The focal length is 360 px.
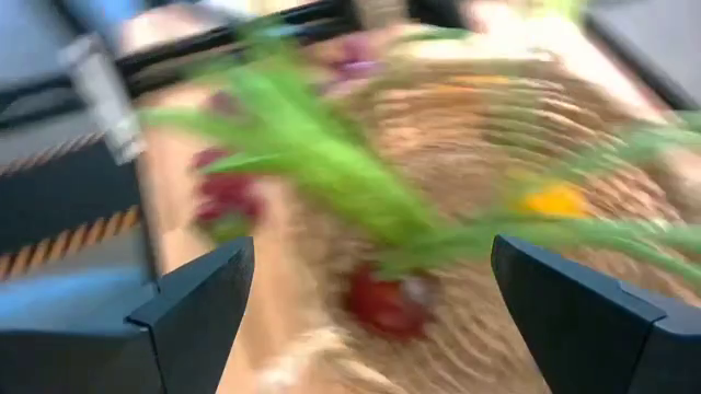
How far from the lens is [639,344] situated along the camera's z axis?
6.0 centimetres

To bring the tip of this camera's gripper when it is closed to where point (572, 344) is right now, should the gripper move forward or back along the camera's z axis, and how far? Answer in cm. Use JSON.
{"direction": "back", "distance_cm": 3.4}

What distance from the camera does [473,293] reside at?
375mm

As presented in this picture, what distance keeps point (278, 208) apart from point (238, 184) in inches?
2.39

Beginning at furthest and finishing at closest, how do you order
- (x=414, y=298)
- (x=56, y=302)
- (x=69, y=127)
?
(x=69, y=127) > (x=56, y=302) > (x=414, y=298)

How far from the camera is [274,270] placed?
0.417 meters

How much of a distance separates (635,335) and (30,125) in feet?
2.258

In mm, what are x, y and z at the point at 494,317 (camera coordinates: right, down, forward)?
(152, 125, 369)

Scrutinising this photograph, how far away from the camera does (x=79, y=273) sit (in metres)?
0.419

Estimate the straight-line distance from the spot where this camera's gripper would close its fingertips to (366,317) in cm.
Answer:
25.9

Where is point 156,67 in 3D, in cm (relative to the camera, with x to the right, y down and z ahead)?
(-29.2, -19.7, 53.8)

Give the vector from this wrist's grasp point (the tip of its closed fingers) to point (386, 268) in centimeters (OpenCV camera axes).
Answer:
(2.5, 5.0, 23.2)

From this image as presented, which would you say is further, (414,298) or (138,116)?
(138,116)

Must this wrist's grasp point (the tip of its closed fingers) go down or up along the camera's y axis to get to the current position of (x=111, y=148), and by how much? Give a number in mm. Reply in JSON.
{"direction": "up", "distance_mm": 87}

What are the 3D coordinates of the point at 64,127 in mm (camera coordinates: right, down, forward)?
(-413, -101, 513)

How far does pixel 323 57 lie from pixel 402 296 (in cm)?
39.9

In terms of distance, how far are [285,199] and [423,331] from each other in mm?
228

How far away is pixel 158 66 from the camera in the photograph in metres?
0.539

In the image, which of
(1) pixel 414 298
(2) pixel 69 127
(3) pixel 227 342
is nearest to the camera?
(3) pixel 227 342

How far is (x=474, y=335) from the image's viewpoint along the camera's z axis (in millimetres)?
367

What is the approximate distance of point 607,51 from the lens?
0.573 metres

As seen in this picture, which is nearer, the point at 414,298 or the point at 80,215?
the point at 414,298

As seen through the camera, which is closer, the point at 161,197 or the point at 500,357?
the point at 500,357

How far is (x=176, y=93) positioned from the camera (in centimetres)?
53.6

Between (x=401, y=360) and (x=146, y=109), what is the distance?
48.6 centimetres

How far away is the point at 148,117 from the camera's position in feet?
1.680

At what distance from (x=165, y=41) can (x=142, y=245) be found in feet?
1.113
